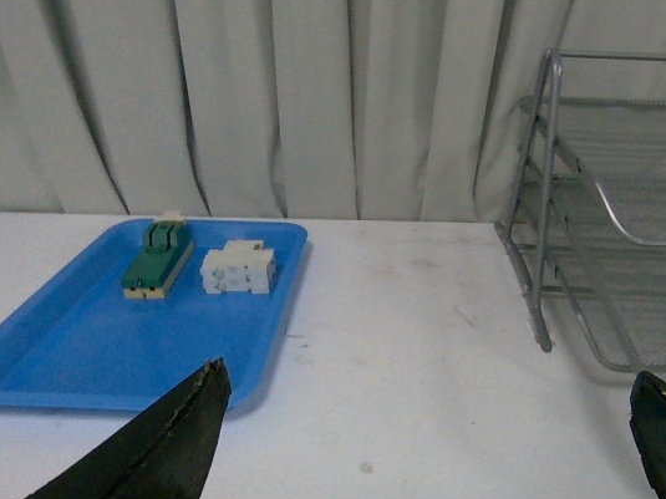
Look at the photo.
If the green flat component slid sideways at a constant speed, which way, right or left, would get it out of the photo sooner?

left

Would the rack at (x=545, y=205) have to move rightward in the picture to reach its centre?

no

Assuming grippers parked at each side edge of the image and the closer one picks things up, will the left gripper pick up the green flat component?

yes

